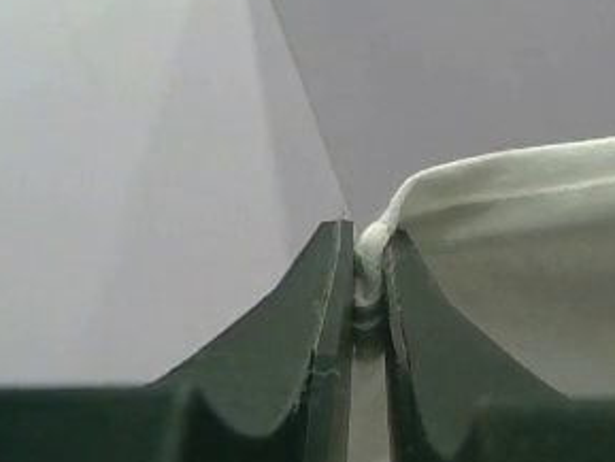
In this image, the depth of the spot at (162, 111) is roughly 674 millimetres.
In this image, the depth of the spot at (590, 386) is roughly 138 millimetres.
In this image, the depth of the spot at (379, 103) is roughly 791 millimetres.
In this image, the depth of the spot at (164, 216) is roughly 649 millimetres.
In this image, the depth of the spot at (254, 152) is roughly 751 millimetres.
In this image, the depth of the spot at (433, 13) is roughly 749 millimetres.
